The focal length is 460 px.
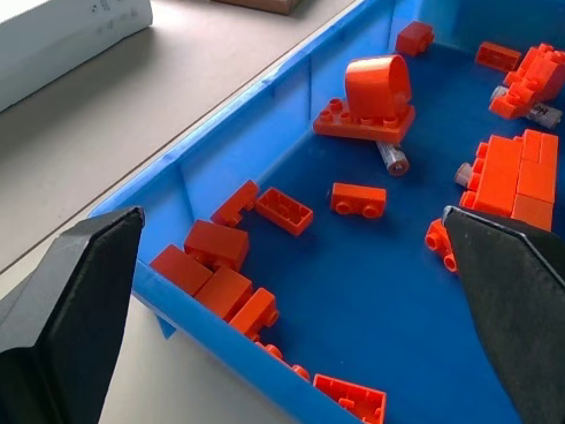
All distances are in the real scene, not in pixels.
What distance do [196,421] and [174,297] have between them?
6.5 centimetres

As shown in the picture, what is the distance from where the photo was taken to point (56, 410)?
0.211 ft

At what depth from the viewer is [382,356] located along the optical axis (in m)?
0.216

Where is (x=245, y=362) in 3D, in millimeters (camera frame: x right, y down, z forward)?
(-12, 48, 147)

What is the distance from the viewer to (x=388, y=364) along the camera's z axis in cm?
21.3

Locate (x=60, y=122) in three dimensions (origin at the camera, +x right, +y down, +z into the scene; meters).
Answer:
(-0.165, -0.066, 0.326)

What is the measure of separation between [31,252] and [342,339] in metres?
0.181

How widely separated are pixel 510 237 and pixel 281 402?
0.286ft

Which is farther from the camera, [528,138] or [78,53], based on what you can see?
[78,53]

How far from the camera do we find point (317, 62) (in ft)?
0.943

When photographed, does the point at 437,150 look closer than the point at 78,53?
Yes

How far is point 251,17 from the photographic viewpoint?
431mm

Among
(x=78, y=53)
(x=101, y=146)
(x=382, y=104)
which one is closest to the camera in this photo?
(x=382, y=104)

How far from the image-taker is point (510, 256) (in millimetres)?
82

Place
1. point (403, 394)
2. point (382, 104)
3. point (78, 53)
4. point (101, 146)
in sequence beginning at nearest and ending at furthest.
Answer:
point (403, 394), point (382, 104), point (101, 146), point (78, 53)

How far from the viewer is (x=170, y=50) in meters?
0.388

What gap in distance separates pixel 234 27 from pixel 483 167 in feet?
0.892

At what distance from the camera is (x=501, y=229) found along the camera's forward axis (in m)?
0.086

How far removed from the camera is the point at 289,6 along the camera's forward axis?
0.427 meters

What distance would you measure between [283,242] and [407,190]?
0.279 feet

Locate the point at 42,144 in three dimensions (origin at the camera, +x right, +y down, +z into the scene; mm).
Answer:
(-170, -48, 311)

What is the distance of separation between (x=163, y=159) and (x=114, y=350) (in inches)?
5.60

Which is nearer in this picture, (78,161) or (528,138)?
(528,138)
